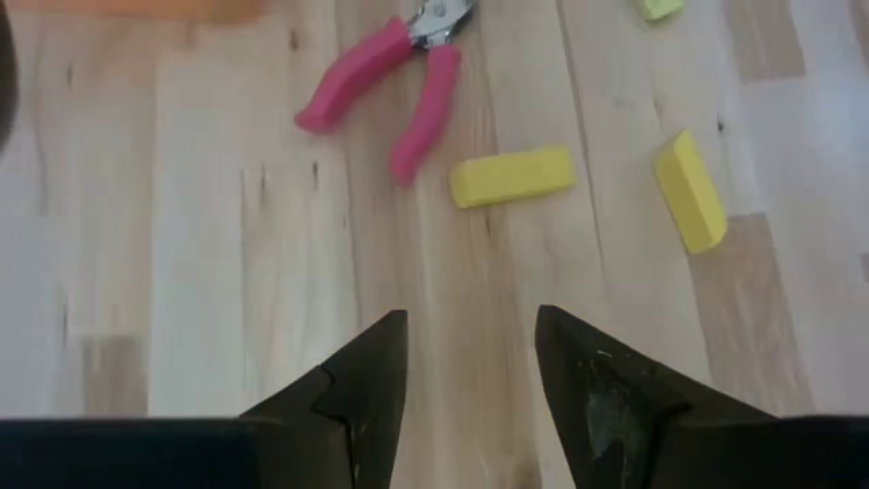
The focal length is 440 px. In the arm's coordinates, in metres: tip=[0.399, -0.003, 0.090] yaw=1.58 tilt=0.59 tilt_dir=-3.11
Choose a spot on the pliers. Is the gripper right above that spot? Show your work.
Pliers: at (432, 102)
Going straight down, the gripper lands at: (462, 340)
Gap right in the image ≈ -0.015 m
Gap up in the image ≈ 0.116 m
Image right, in the arm's axes = (cos(yaw), sin(yaw)) = (cos(1.58), sin(1.58)) = (-0.009, 1.000)
Image up, in the arm's axes = (-sin(yaw), cos(yaw)) = (-1.000, -0.009)
Move = gap right * image right + gap up * image up = -0.015 * (-0.009, 1.000) + 0.116 * (-1.000, -0.009) = (-0.116, -0.016) m
Target = tip + move = (0.399, -0.003) + (-0.116, -0.016) = (0.283, -0.019) m
Distance to move = sqrt((-0.116)^2 + (-0.016)^2) = 0.117 m
Lined up (within 0.02 m)? 0.117 >= 0.02, so no
